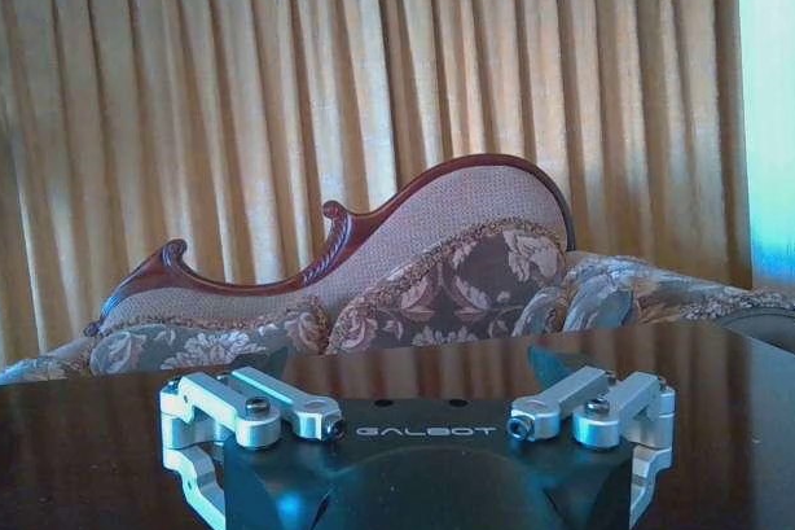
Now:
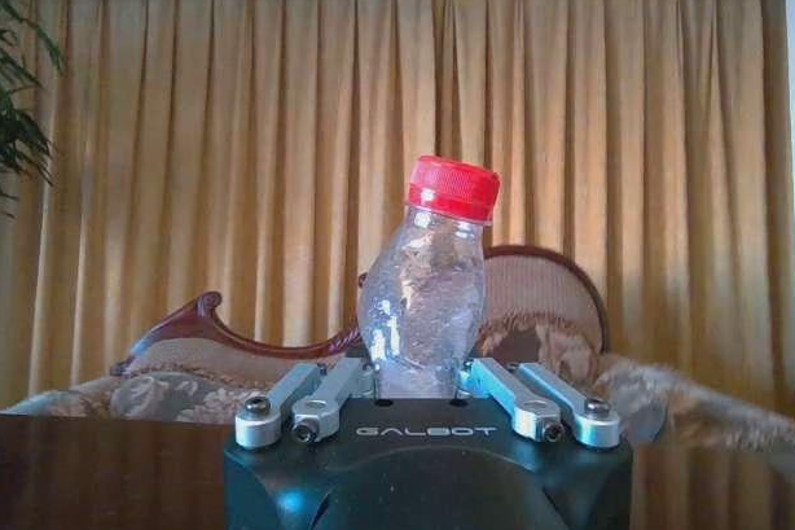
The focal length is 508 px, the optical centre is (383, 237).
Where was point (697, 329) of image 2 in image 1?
[656, 217]
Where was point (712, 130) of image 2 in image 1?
[663, 15]
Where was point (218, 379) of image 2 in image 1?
[195, 324]
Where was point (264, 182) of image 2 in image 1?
[211, 119]
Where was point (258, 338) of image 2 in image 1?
[229, 280]
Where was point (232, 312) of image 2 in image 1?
[198, 258]
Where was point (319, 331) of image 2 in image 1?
[290, 264]
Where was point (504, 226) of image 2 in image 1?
[463, 136]
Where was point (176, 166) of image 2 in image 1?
[113, 113]
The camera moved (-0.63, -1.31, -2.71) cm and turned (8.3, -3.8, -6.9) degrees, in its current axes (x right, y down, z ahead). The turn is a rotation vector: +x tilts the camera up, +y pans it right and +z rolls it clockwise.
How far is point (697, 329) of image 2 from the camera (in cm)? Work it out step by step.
Same point in image 1: (656, 217)
Lens distortion: small
Corrected for the turn = (656, 217) rotated by (-8.3, 3.8, 6.9) degrees = (700, 328)
Parallax in x = 700 - 697 = 3 px, too small to triangulate
Depth by eye ≈ 218.4 cm
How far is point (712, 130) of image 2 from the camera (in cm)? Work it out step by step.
Same point in image 1: (663, 15)
Lens distortion: small
Corrected for the turn = (663, 15) rotated by (-8.3, 3.8, 6.9) degrees = (715, 127)
Parallax in x = 715 - 712 = 3 px, too small to triangulate
Depth by eye ≈ 226.8 cm
